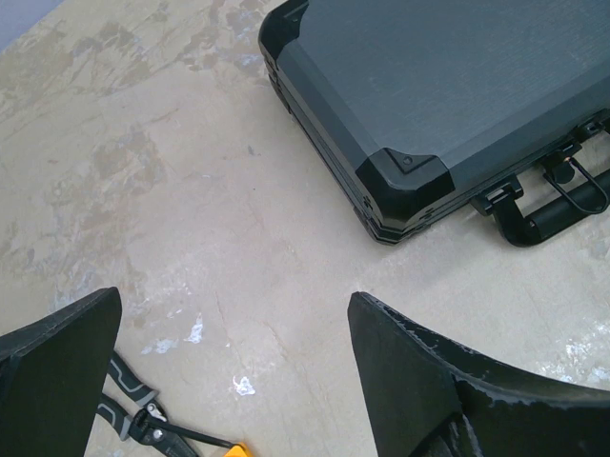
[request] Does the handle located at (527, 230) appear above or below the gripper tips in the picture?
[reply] Above
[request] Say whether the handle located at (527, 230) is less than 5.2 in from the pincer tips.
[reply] No
